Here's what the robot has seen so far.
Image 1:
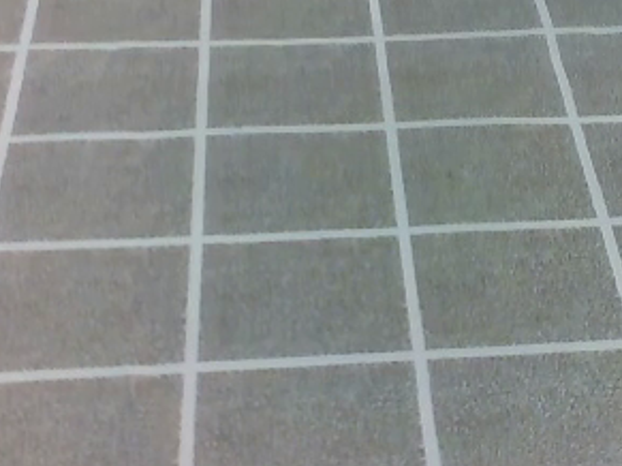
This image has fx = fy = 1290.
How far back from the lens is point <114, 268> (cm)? ~30.1 centimeters
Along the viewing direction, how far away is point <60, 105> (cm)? ~34.6 centimeters
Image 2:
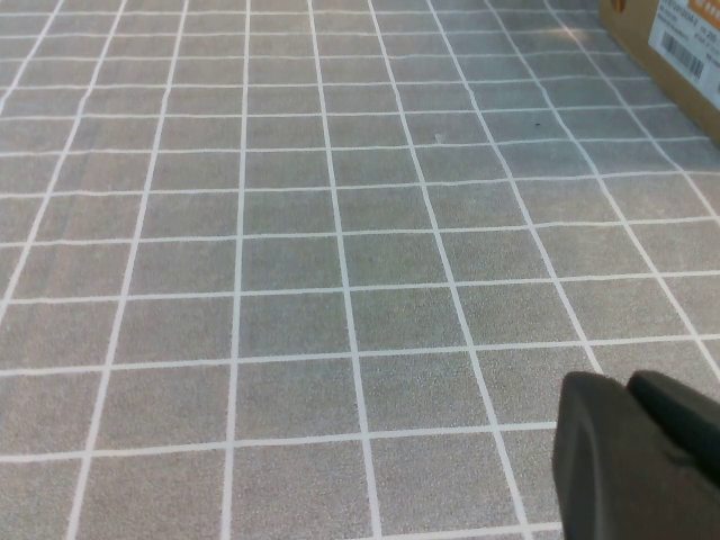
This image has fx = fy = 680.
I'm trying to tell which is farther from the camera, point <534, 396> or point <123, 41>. point <123, 41>
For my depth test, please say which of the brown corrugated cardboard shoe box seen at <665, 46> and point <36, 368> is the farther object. the brown corrugated cardboard shoe box seen at <665, 46>
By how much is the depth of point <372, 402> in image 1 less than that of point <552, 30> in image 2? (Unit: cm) 25.3 centimeters
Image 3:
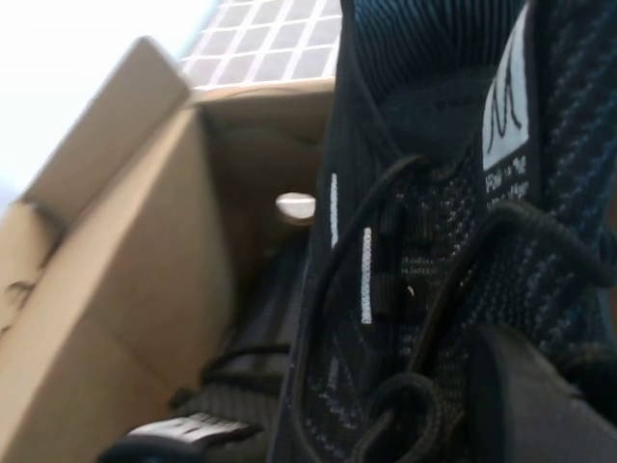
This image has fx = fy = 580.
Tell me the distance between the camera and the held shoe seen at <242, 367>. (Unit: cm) ~31.2 centimeters
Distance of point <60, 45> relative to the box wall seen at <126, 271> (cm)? ~30.0 centimeters
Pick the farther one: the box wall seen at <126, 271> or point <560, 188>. the box wall seen at <126, 271>
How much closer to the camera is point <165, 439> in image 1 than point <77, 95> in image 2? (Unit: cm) 16.7 centimeters
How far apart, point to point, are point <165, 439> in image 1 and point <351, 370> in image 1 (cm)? ~4.1 centimeters
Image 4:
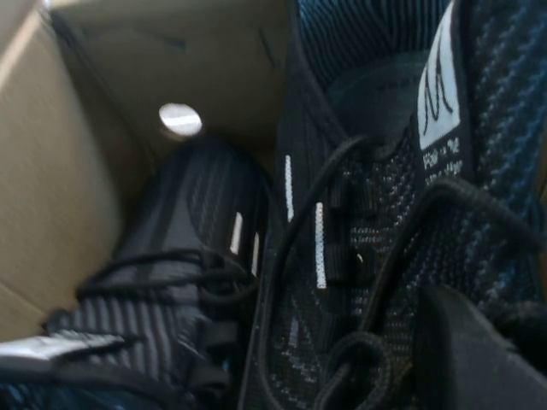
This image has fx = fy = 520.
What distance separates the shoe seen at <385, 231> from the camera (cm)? ~13.8 centimeters
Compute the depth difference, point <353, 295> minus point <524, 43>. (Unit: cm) ~3.1 centimeters
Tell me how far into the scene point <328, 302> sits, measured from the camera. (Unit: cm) ~14.0 centimeters
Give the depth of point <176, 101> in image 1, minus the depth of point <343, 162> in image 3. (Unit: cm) 18.6 centimeters
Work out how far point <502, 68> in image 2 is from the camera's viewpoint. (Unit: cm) ~47.5 centimeters
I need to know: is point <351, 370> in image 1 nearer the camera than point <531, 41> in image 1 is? yep
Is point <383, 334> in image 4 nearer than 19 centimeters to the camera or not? yep
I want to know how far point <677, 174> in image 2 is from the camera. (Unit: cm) ~38.1 centimeters
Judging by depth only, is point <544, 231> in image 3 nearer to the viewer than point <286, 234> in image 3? yep
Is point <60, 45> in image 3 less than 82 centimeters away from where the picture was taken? yep
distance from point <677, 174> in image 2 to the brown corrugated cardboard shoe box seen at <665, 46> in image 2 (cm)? ~11.6 centimeters
